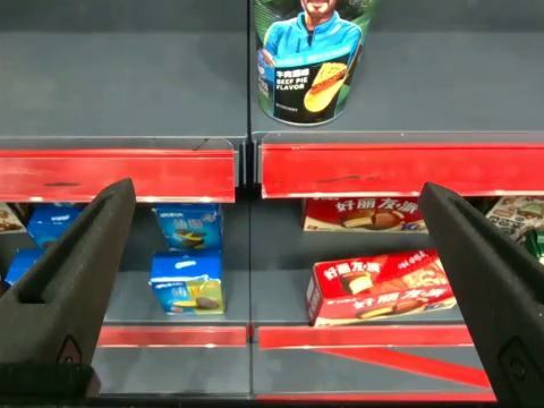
**Compared with the red shelf edge strip at (x=62, y=176), is the green-label can at (x=314, y=57) closer to the camera?**
yes

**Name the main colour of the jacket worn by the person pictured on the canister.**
Blue

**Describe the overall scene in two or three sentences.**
Two dark gripper fingers reach in from either side toward grey store-style shelves with red edge strips. A canister of beef-pie-flavour snacks stands on the upper shelf, while blue boxes and red snack boxes sit on the shelf below. More packages are partly visible at the left and right edges.

**What is the distance between pixel (x=303, y=116) and the red shelf edge strip at (x=62, y=176), measured point to point (centimeters)? Digits only.**
17.5

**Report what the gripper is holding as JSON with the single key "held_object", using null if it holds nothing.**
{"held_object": null}

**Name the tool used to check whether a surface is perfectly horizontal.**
A spirit level

